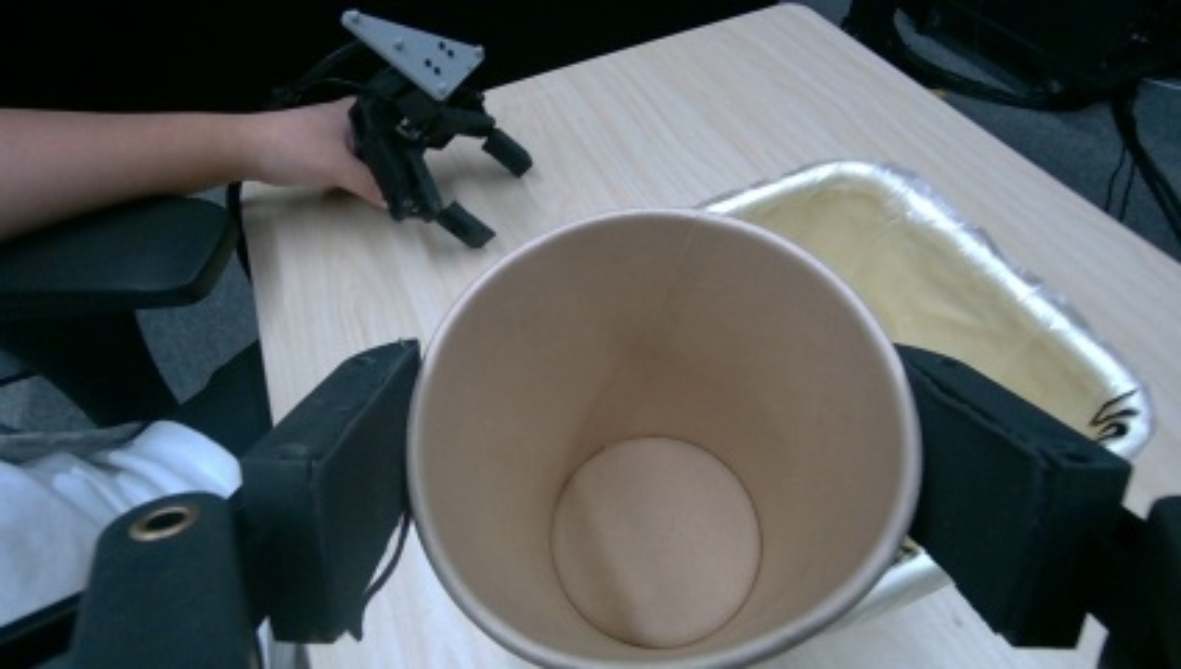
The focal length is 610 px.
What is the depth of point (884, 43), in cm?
155.8
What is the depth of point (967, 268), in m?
0.241
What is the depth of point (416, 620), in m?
0.309
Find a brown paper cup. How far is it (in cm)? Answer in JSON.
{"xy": [667, 425], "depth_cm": 16.5}
